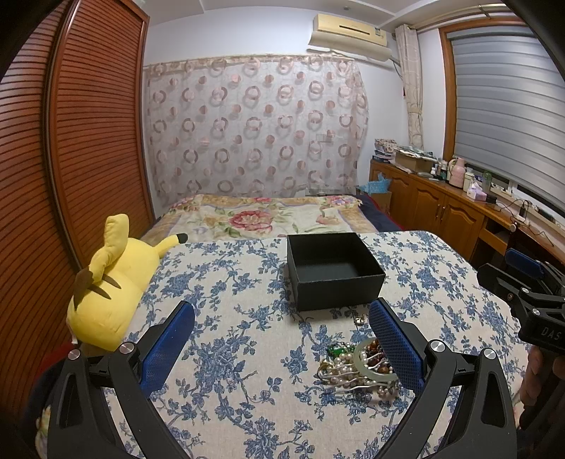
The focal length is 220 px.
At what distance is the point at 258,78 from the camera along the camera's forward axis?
1.674 metres

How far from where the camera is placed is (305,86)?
1.760 meters

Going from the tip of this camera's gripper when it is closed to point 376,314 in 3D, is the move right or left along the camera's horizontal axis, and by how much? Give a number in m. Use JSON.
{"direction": "right", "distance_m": 0.049}

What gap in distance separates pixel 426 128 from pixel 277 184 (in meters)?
1.738

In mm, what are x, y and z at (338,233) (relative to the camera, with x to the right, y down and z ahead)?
(102, -12, 386)

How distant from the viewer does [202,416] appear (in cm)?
15.9

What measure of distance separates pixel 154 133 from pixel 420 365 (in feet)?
8.008

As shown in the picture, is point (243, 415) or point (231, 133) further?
point (231, 133)

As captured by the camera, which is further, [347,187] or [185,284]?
[347,187]

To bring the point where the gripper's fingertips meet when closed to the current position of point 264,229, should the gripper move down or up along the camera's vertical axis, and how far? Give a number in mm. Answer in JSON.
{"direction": "up", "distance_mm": 94}

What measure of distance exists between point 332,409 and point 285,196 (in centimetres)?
222.5

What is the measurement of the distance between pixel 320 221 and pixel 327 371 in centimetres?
110.0

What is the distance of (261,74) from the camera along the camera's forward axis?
5.424 ft

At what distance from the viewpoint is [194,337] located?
0.832 feet

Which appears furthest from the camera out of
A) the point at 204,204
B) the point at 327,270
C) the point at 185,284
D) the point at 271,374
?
the point at 204,204

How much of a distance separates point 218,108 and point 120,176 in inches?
52.95

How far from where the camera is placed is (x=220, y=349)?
0.241m

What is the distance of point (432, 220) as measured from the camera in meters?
1.388

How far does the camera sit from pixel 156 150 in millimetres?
1834

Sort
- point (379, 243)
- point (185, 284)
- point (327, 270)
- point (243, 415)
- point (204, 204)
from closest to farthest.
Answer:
1. point (243, 415)
2. point (185, 284)
3. point (327, 270)
4. point (379, 243)
5. point (204, 204)

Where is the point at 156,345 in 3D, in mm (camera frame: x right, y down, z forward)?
(-50, 42, 68)

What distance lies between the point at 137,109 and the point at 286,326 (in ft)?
4.465

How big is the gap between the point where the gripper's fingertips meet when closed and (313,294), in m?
0.161

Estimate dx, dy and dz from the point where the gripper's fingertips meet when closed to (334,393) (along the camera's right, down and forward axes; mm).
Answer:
(57, 132, 59)

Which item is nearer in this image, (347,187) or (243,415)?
(243,415)

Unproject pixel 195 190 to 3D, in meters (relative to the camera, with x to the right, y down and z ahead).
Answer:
(-0.912, -0.523, 2.119)

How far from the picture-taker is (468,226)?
1041mm
